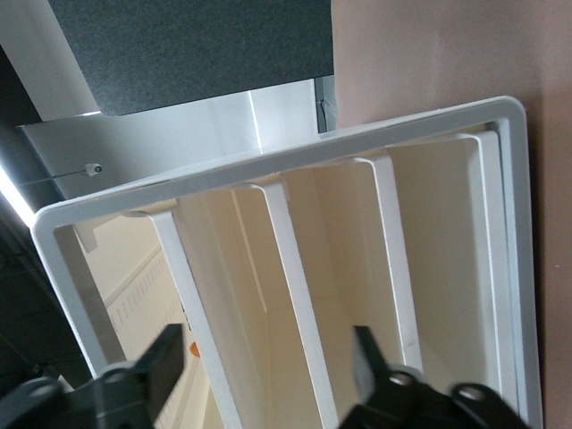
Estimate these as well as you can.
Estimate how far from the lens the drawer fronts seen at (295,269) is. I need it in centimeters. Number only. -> 21.8
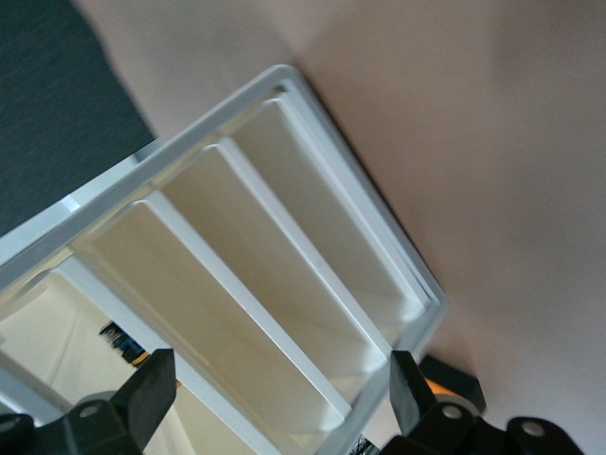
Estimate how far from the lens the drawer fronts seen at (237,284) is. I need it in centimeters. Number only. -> 27.7
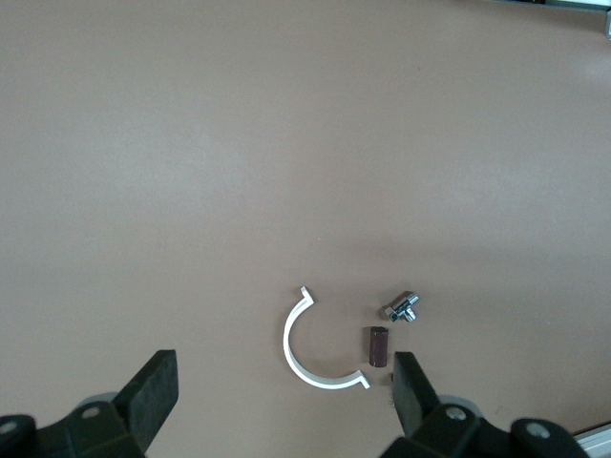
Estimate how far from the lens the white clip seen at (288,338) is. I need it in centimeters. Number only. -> 62.2
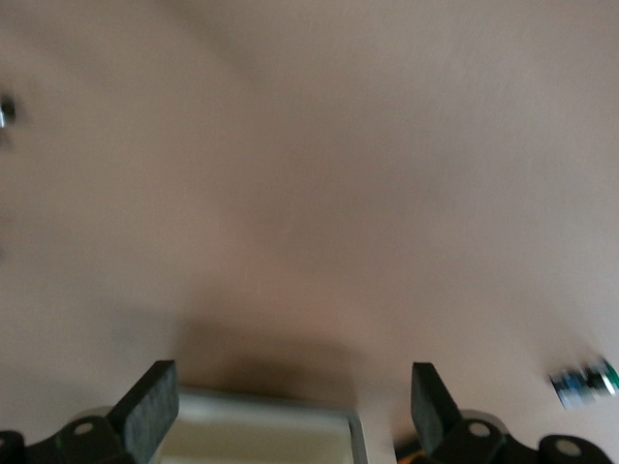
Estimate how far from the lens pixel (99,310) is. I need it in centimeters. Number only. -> 42.1
